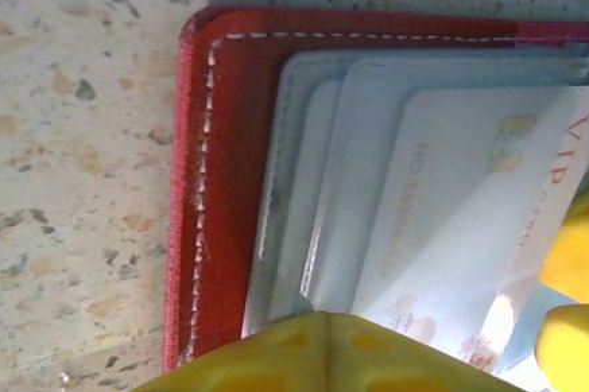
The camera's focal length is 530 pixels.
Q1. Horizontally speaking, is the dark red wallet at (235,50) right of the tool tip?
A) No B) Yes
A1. A) No

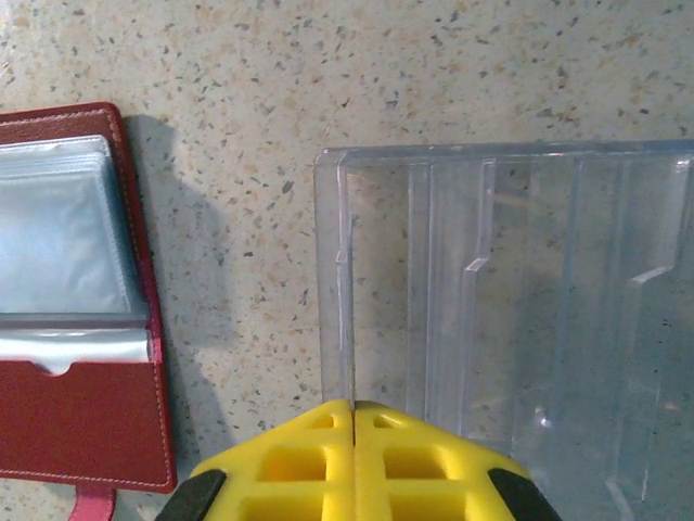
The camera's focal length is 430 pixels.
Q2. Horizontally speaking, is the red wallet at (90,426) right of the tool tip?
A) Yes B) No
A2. B) No

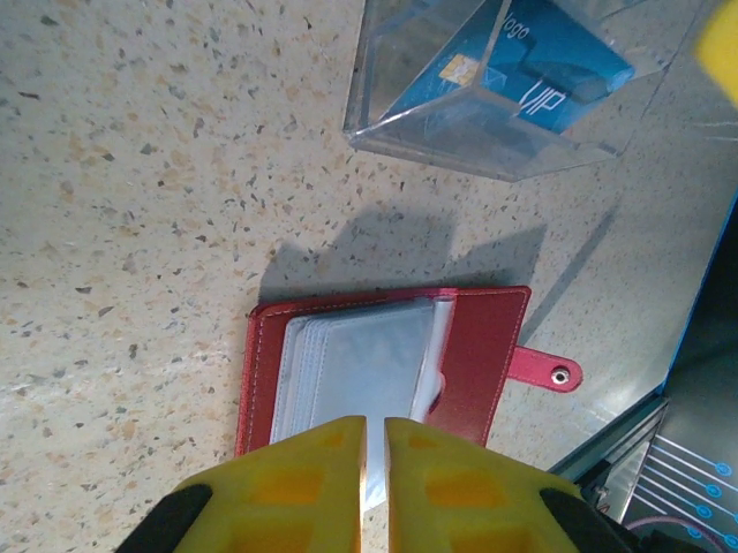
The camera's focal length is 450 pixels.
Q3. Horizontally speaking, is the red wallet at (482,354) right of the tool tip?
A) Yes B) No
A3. A) Yes

